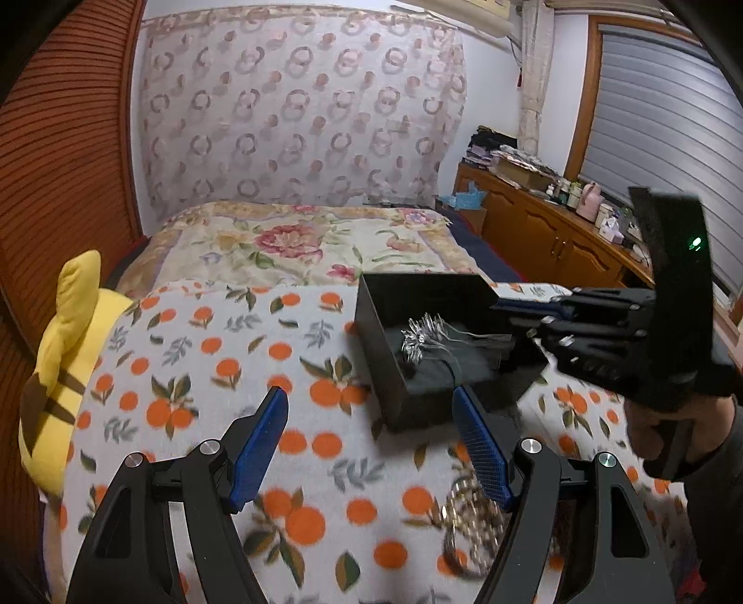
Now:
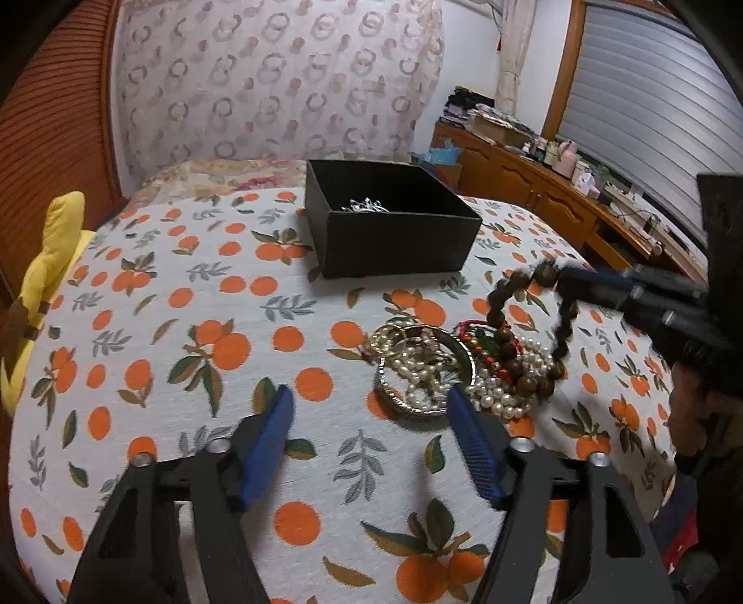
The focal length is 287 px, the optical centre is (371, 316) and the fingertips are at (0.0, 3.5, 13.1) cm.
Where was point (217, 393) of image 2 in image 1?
[299, 569]
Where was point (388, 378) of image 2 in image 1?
[454, 540]
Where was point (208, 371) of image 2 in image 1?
[286, 546]
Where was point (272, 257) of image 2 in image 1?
[330, 401]
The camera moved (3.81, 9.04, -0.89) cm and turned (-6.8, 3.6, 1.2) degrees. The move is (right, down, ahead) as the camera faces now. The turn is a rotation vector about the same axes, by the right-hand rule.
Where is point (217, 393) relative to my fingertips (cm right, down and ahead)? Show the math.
In image 1: (299, 569)
Lens distortion: too large to triangulate
Depth ≈ 13.7 cm
Right of the camera ≈ -8.5 cm
Down from the camera ≈ 4.2 cm
Offset = (right, down, depth) - fingertips = (-8.5, 4.2, 13.7) - (0.0, 3.5, 13.1) = (-8.5, 0.7, 0.6) cm
Between the fingers? no
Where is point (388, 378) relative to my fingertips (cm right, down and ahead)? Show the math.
In image 1: (454, 540)
Lens distortion: too large to triangulate
Depth ≈ 16.6 cm
Right of the camera = (x - centre x) × depth / focal length = (388 - 371) × 16.6 / 287 = 1.0 cm
Down from the camera = (y - centre y) × depth / focal length = (378 - 316) × 16.6 / 287 = 3.6 cm
Offset = (right, down, depth) - fingertips = (1.0, 3.6, 16.6) - (0.0, 3.5, 13.1) = (1.0, 0.1, 3.5) cm
Between the fingers? no
